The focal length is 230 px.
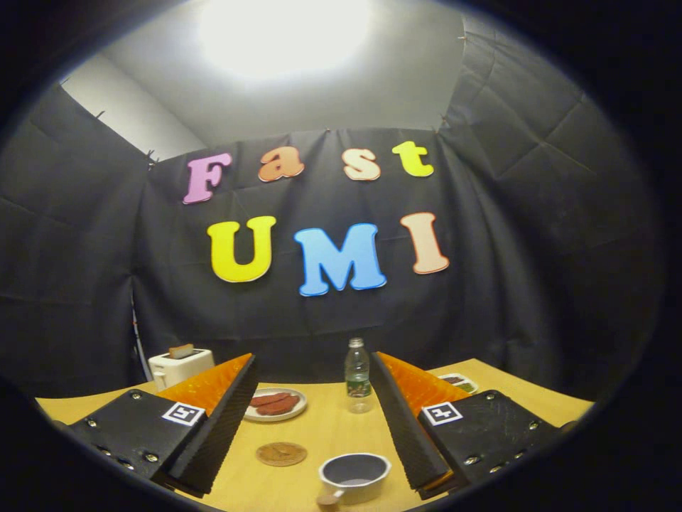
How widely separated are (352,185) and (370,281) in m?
0.480

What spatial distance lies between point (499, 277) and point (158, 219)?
155.5cm

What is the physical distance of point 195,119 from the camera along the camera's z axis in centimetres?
145.1

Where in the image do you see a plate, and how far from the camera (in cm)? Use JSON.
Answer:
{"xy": [295, 409], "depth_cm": 41.4}

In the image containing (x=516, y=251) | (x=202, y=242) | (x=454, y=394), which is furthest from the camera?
(x=202, y=242)

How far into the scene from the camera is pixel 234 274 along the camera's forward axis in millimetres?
882

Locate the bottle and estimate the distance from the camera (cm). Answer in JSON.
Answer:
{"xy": [358, 375], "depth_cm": 45.0}

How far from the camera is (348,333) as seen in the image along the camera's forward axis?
827mm

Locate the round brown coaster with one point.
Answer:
[281, 454]

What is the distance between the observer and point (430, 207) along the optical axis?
0.924 metres

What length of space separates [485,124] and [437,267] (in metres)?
0.862

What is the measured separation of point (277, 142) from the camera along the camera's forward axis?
1100 millimetres

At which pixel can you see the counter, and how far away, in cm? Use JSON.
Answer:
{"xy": [327, 434], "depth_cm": 32.3}

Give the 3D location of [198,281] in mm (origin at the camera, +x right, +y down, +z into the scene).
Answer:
(-598, 118, 849)

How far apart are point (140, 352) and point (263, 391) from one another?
74.9cm

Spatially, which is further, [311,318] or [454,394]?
[311,318]

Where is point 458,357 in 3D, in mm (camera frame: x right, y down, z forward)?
(483, 453, 768)

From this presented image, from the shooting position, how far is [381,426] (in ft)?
1.128

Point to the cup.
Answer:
(354, 476)

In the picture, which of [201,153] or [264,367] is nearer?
[264,367]

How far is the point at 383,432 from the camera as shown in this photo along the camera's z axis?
31.6 centimetres

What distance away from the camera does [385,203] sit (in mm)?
950

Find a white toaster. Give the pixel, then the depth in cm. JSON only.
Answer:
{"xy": [181, 364], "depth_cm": 38.8}
